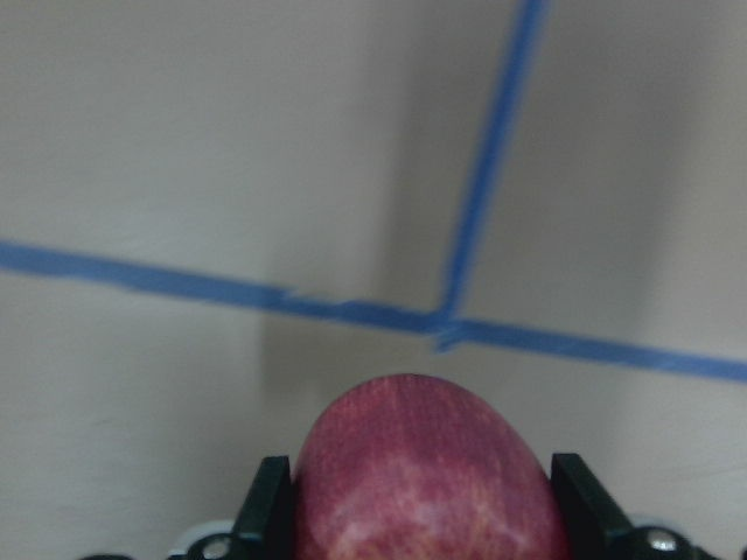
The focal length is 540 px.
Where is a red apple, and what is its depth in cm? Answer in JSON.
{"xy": [413, 471], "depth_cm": 12.2}
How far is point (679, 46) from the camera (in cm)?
21.5
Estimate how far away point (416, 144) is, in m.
0.206
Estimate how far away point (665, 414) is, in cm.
24.8
